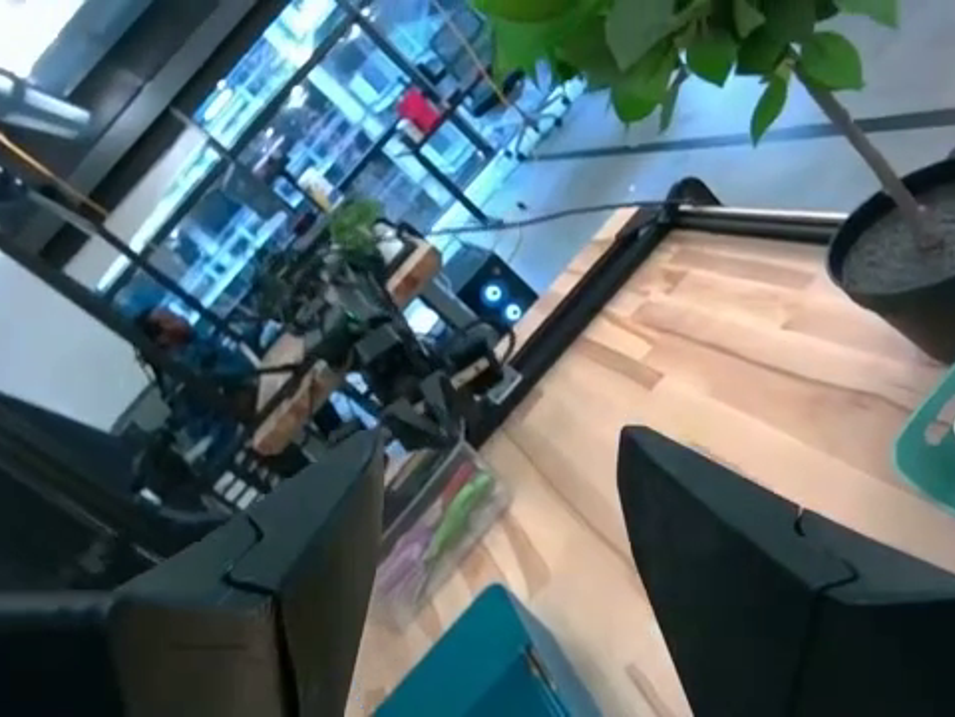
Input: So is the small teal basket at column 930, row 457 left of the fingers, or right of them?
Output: right
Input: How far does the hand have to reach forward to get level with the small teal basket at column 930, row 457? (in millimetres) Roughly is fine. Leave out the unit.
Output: 235
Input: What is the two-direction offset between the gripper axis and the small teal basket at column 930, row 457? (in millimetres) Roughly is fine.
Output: right: 268, down: 132
